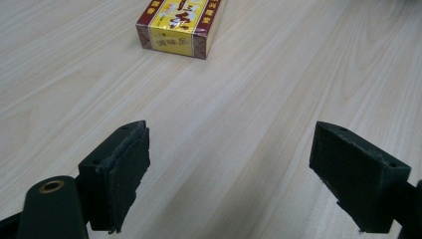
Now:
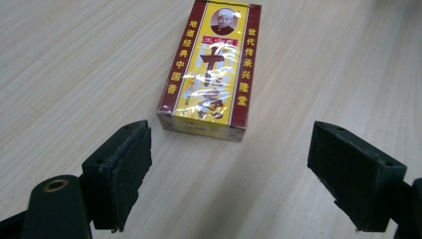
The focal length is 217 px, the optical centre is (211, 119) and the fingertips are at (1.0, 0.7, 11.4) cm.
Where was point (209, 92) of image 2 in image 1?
[180, 13]
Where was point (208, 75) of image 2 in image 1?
[182, 4]
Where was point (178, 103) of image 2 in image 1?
[154, 19]
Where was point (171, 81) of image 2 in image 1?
[151, 6]
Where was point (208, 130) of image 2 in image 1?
[177, 44]
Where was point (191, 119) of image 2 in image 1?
[163, 29]
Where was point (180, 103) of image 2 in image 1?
[156, 19]
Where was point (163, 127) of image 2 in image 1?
[142, 45]
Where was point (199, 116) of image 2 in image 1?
[170, 27]
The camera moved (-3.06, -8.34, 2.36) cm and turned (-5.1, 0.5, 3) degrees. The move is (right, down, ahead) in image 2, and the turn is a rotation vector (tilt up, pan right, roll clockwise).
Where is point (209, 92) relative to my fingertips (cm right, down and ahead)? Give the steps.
In image 1: (180, 13)
Lens distortion: small
Corrected for the turn = (180, 13) rotated by (5.1, -0.5, -3) degrees = (170, -10)
Shift in y = -10 - 92 = -102 px
Pixels from centre = -10 - 119 = -129 px
Depth = (focal length * move down - pixels from centre * move ahead) / shift = (217 * (-8.34) - (-129) * 2.36) / (-102) = (-1809.78 - (-304.44)) / (-102) = -1505.34 / (-102) = 14.8 cm
Right of the camera = (x - centre x) * depth / focal length = (209 - 211) * 14.8 / 217 = -0.1 cm
Down from the camera = (y - centre y) * depth / focal length = (92 - 119) * 14.8 / 217 = -1.8 cm
From the fingertips = (right, down, depth) - fingertips = (-0.1, -1.8, 14.8) - (1.0, 0.7, 11.4) = (-1.1, -2.5, 3.4) cm
Between the fingers? no
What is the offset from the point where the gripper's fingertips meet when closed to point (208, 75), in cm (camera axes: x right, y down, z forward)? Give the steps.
In image 1: (182, 4)
Lens distortion: small
Corrected for the turn = (182, 4) rotated by (5.1, -0.5, -3) degrees = (172, -20)
Shift in y = -20 - 75 = -95 px
Pixels from centre = -20 - 119 = -139 px
Depth = (focal length * move down - pixels from centre * move ahead) / shift = (217 * (-8.34) - (-139) * 2.36) / (-95) = (-1809.78 - (-328.04)) / (-95) = -1481.74 / (-95) = 15.6 cm
Right of the camera = (x - centre x) * depth / focal length = (208 - 211) * 15.6 / 217 = -0.2 cm
Down from the camera = (y - centre y) * depth / focal length = (75 - 119) * 15.6 / 217 = -3.2 cm
From the fingertips = (right, down, depth) - fingertips = (-0.2, -3.2, 15.6) - (1.0, 0.7, 11.4) = (-1.2, -3.9, 4.2) cm
Between the fingers? no
